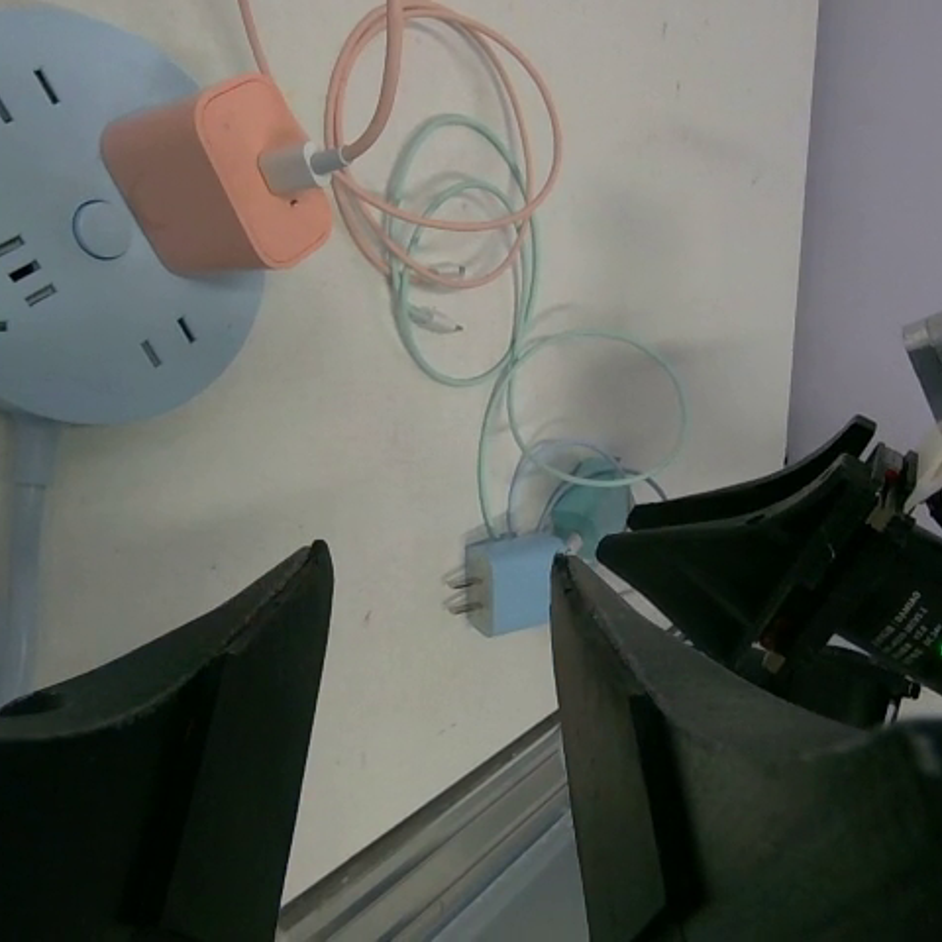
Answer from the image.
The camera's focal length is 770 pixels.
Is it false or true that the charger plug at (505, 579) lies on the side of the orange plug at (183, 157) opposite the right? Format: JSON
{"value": "false"}

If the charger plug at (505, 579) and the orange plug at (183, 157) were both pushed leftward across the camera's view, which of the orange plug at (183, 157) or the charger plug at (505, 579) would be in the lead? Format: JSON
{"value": "the orange plug"}

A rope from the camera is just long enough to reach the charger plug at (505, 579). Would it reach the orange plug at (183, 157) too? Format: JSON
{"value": "yes"}

